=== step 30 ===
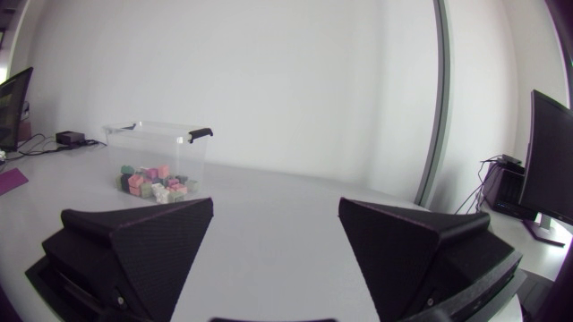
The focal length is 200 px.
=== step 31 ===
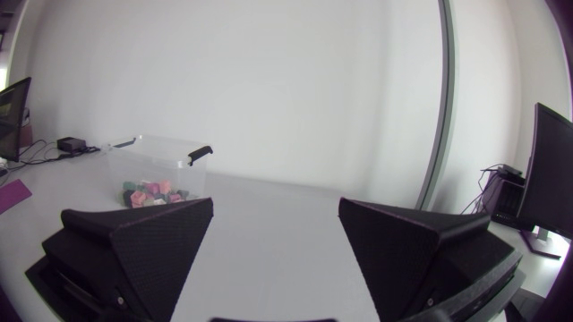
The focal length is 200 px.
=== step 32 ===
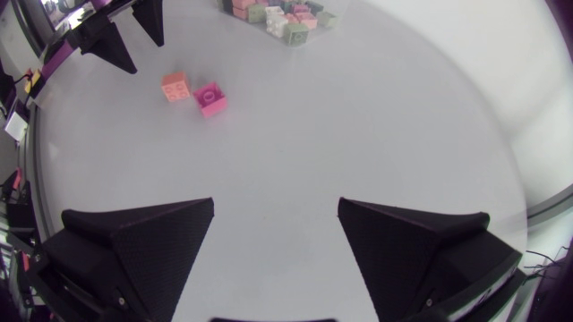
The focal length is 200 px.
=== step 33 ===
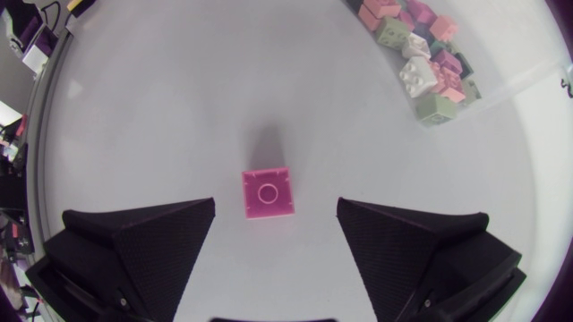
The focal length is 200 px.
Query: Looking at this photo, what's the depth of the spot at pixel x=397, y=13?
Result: 6.5 in.
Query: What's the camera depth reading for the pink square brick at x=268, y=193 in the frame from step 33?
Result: 5.2 in.
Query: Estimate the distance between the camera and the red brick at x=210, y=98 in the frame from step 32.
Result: 8.7 in.
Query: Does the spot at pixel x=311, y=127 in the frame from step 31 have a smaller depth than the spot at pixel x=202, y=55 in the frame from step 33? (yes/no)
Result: No.
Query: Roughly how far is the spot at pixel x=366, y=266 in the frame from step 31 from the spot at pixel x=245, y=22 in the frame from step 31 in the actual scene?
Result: 33.4 in.
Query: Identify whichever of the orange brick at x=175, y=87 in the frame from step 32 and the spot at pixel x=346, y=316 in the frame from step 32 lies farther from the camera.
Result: The orange brick at x=175, y=87 in the frame from step 32.
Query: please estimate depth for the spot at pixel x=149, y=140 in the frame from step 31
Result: 21.6 in.
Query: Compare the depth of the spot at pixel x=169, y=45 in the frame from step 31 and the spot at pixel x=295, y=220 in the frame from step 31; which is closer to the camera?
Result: The spot at pixel x=295, y=220 in the frame from step 31.
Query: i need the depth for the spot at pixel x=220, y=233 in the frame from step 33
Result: 5.6 in.
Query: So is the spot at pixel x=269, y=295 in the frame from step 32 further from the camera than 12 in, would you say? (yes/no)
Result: No.
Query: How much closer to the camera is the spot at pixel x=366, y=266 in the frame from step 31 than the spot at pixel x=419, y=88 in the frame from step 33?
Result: 3.2 in.
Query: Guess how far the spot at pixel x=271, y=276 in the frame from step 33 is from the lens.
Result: 5.3 in.
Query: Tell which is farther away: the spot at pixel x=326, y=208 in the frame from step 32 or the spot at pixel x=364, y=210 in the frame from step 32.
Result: The spot at pixel x=326, y=208 in the frame from step 32.
